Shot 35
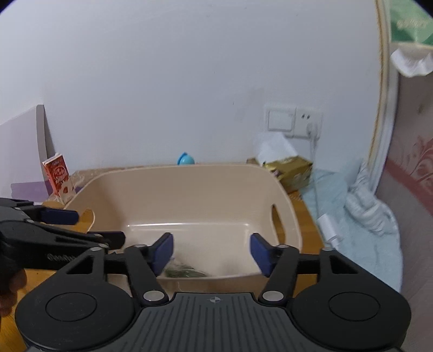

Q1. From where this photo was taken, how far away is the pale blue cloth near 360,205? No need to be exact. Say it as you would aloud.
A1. Four hundred forty millimetres.

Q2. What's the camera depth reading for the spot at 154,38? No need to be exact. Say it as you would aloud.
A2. Four hundred fifteen millimetres.

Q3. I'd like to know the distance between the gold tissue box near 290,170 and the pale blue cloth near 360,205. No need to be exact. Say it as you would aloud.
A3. Two hundred forty-four millimetres.

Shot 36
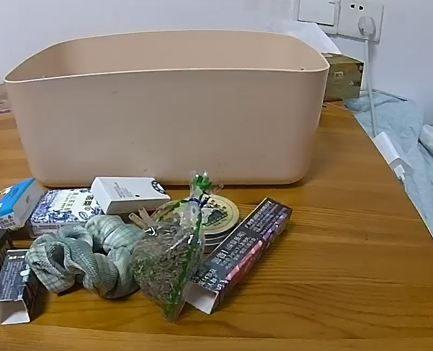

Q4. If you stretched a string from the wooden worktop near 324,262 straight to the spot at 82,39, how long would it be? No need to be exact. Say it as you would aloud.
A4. Three hundred ninety-three millimetres.

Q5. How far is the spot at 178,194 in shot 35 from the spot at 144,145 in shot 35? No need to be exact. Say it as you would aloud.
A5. Three hundred twenty-nine millimetres.

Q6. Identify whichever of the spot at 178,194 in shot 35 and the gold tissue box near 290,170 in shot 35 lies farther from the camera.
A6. The gold tissue box near 290,170 in shot 35.

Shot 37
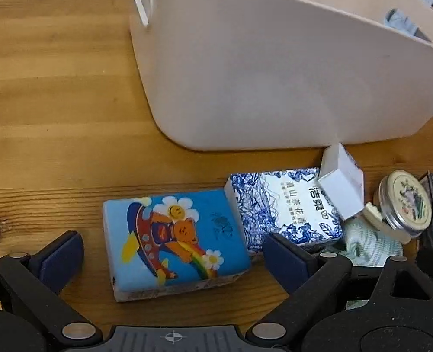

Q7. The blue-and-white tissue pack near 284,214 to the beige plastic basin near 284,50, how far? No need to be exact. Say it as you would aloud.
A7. Eighty-seven millimetres.

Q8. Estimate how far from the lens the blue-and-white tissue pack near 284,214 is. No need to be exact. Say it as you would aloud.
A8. One hundred seventy-four millimetres.

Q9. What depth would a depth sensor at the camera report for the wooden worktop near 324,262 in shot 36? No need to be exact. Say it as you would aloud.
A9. Two hundred ninety-four millimetres.

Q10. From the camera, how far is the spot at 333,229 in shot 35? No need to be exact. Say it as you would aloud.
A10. Three hundred eighty-three millimetres.

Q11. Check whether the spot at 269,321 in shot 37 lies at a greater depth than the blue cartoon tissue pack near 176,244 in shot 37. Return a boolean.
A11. False

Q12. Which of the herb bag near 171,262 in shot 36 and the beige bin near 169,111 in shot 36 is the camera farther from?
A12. The beige bin.

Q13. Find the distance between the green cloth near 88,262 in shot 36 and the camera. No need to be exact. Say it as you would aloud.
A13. Two hundred twenty-three millimetres.

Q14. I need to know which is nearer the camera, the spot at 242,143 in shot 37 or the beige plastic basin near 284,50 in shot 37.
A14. The beige plastic basin near 284,50 in shot 37.

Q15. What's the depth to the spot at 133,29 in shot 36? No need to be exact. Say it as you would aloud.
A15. Seven hundred forty millimetres.

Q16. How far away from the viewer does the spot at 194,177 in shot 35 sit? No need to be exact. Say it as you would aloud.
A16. Three hundred twenty-nine millimetres.

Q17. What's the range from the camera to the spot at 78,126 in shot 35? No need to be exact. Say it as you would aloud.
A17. Five hundred sixty millimetres.

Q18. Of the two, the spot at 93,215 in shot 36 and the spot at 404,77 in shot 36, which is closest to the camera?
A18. The spot at 93,215 in shot 36.

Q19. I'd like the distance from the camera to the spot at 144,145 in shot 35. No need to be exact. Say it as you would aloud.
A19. Five hundred ninety-three millimetres.

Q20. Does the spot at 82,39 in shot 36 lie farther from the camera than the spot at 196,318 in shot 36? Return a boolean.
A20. True

